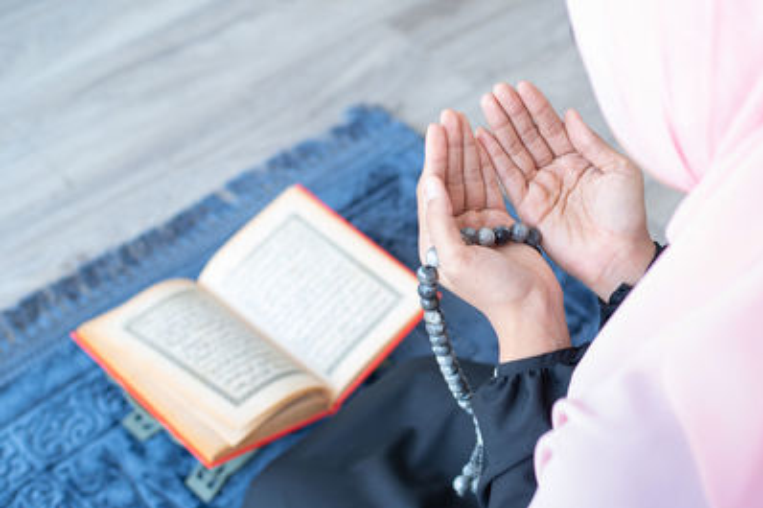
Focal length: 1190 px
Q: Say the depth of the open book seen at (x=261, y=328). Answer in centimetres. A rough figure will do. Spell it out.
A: one hundred six centimetres
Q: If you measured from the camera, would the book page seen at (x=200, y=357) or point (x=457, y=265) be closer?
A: point (x=457, y=265)
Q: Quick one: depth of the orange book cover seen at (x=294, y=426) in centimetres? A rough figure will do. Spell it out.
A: one hundred one centimetres
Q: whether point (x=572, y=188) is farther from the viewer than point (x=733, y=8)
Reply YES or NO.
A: YES
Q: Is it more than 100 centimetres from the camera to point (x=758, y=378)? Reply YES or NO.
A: NO
